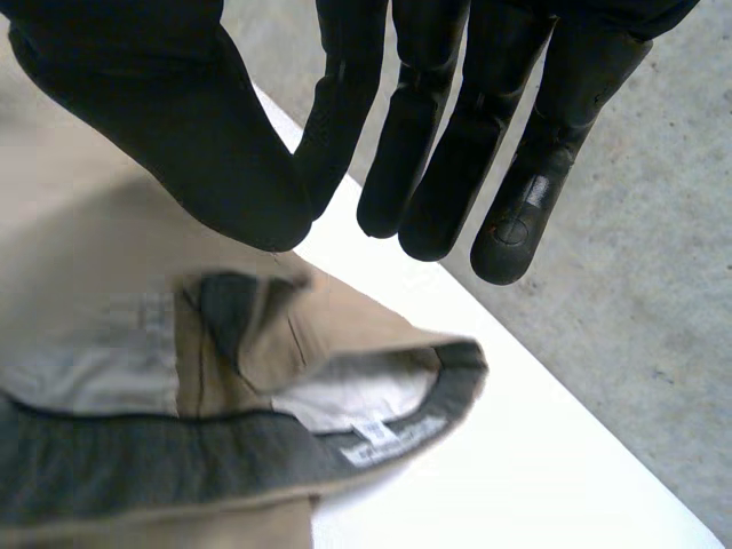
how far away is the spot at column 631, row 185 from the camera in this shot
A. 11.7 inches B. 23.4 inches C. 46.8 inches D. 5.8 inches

B. 23.4 inches

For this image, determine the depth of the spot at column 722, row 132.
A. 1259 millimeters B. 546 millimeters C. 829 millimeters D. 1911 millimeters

B. 546 millimeters

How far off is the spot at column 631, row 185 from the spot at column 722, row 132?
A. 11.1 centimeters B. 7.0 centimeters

A. 11.1 centimeters

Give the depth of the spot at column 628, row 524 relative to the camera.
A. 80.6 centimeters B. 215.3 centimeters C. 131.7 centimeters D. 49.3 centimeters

D. 49.3 centimeters

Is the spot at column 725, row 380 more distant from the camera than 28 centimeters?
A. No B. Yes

B. Yes

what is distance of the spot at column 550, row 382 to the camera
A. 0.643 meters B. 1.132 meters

A. 0.643 meters

